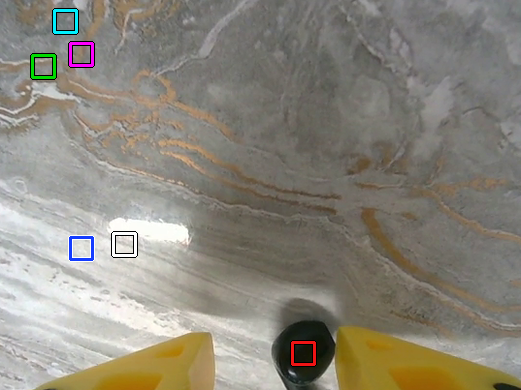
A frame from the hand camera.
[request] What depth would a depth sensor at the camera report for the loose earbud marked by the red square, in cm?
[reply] 9.5 cm
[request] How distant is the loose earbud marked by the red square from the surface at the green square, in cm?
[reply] 9.2 cm
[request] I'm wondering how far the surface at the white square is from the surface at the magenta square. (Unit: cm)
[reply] 4.7 cm
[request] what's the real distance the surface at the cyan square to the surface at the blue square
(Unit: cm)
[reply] 5.6 cm
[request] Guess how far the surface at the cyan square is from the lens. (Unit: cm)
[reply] 8.2 cm
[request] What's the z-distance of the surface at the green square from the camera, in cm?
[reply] 8.6 cm
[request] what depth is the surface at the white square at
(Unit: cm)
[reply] 10.0 cm
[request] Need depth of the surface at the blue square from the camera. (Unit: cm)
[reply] 10.3 cm
